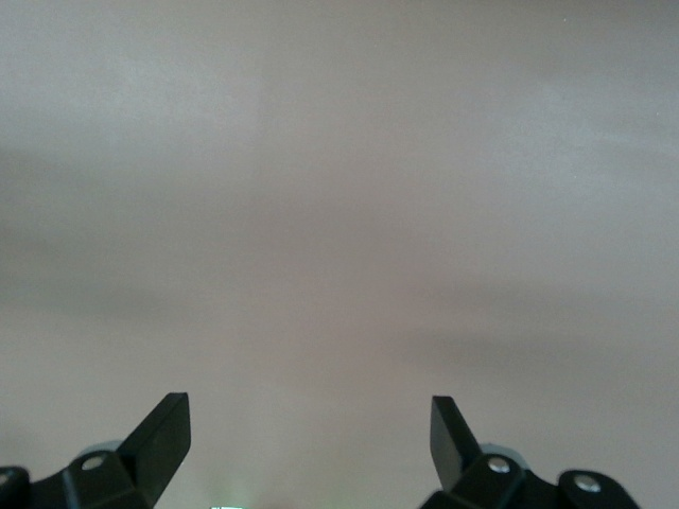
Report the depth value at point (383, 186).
0.546 m
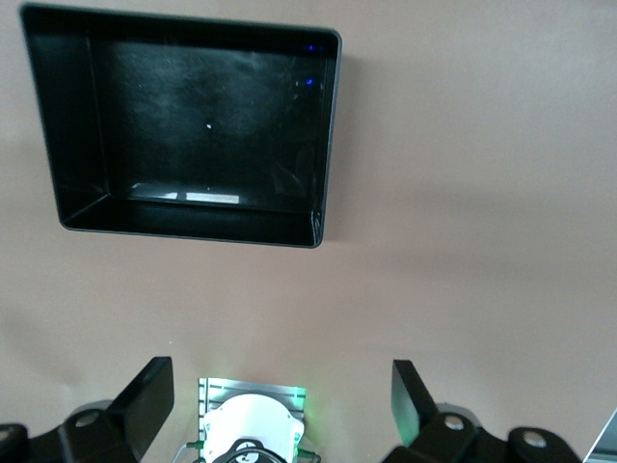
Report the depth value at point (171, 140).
0.511 m
